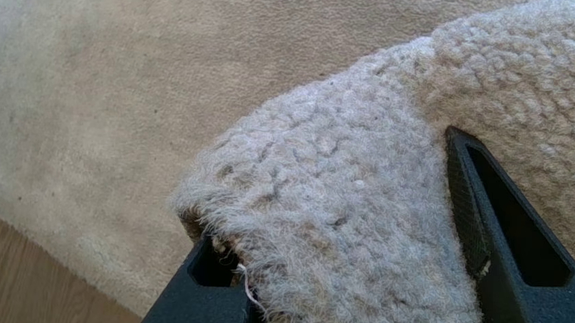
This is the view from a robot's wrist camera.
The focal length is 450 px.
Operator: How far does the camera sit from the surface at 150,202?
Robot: Approximately 21.2 inches.
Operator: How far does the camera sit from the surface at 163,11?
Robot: Approximately 23.7 inches.
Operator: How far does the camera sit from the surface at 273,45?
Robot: Approximately 18.7 inches.
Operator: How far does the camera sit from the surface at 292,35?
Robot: Approximately 18.2 inches.
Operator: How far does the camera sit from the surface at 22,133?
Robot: Approximately 29.8 inches.
